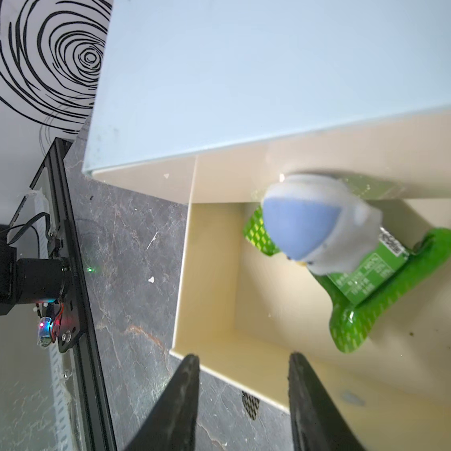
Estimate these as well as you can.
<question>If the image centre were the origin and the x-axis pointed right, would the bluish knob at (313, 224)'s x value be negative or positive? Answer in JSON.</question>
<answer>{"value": "positive"}</answer>
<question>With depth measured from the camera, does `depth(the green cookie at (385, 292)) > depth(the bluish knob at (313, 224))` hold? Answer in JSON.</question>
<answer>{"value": "yes"}</answer>
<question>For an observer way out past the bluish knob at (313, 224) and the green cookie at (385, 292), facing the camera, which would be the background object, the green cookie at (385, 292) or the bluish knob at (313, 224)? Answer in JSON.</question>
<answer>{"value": "the bluish knob"}</answer>
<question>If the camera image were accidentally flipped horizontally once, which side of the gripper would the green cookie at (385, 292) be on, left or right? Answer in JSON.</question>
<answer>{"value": "left"}</answer>
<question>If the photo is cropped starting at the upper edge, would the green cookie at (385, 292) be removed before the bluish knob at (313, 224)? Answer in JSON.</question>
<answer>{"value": "no"}</answer>
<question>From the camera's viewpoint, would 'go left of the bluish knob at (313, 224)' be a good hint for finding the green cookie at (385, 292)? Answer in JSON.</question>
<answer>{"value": "no"}</answer>
